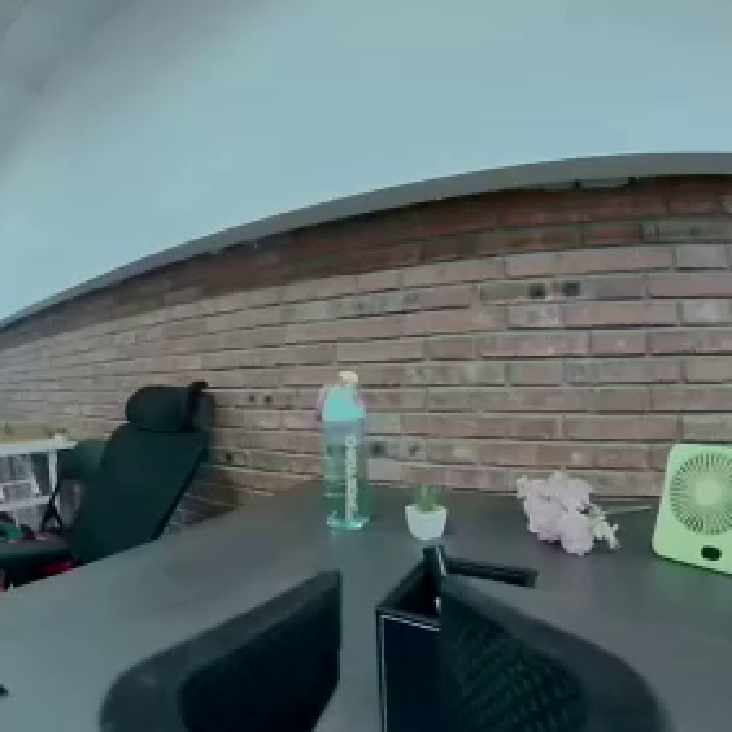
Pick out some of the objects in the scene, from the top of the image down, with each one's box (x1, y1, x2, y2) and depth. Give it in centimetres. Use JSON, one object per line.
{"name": "teal water bottle", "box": [322, 371, 369, 530], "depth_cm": 66.4}
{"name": "pink flower", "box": [555, 475, 592, 511], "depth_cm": 56.1}
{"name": "small potted plant", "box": [405, 485, 449, 543], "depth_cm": 61.5}
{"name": "pink flower", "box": [524, 496, 561, 543], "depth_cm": 58.2}
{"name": "pink flower", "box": [561, 511, 594, 555], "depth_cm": 52.0}

